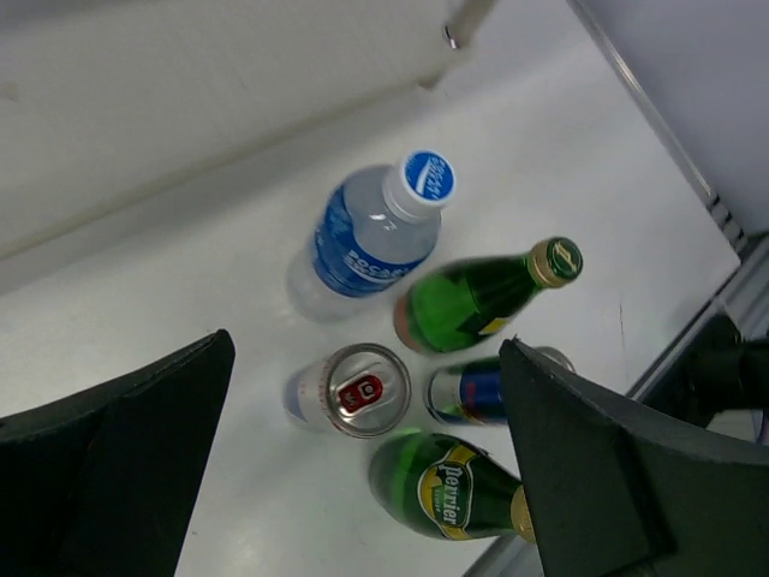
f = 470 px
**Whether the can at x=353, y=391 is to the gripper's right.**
nope

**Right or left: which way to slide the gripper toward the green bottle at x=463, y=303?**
right

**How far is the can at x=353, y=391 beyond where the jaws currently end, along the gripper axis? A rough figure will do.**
4 centimeters

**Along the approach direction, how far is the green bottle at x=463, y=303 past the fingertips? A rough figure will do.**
12 centimeters

